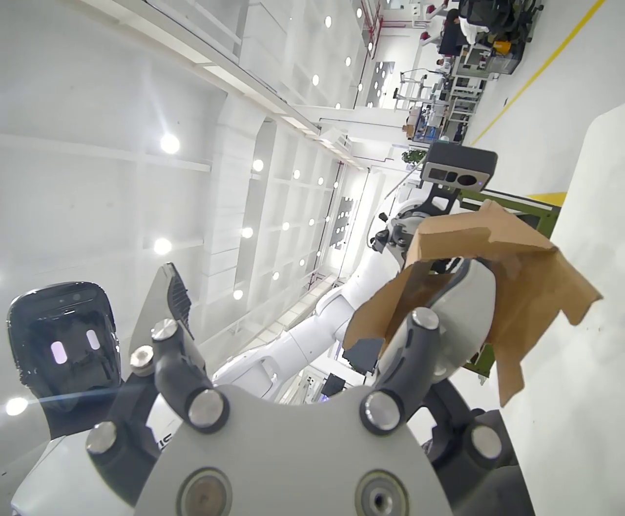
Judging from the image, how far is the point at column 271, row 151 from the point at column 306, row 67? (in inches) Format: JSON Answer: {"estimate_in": 73.6}
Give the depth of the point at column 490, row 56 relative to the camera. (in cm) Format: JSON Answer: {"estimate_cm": 238.5}
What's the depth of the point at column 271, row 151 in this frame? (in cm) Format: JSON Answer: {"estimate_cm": 471.1}
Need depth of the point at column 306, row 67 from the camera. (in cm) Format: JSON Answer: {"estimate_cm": 466.3}
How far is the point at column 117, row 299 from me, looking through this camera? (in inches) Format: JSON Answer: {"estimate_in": 137.2}
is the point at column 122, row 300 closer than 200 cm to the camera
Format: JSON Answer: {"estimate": false}
